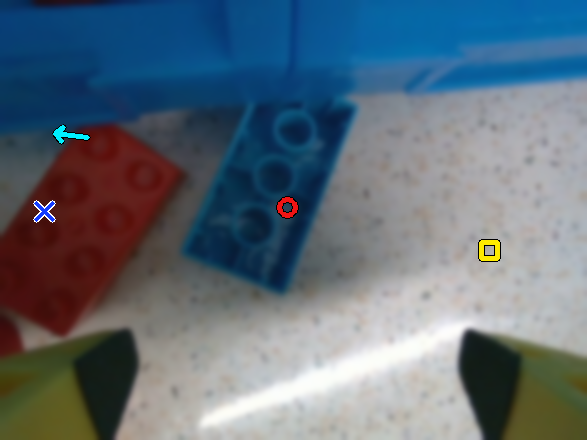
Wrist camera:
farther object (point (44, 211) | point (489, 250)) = point (489, 250)
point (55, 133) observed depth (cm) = 12
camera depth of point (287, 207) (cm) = 12
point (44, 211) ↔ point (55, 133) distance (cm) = 3
